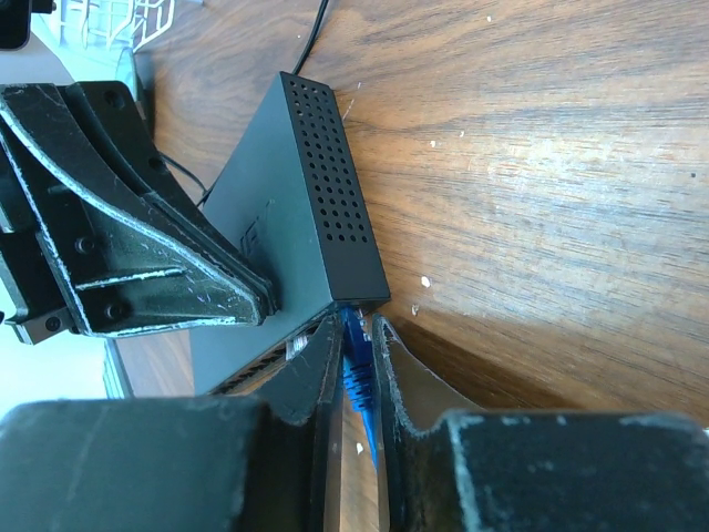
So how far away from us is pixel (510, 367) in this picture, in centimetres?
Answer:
Estimated at 11.7 centimetres.
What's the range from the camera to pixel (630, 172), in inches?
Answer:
It's roughly 3.7 inches from the lens.
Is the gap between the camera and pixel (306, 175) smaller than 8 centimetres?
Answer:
Nope
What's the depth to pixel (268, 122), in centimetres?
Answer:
Maybe 18.0 centimetres.
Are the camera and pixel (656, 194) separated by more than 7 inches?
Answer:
Nope
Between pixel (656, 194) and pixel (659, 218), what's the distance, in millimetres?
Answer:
~5 millimetres
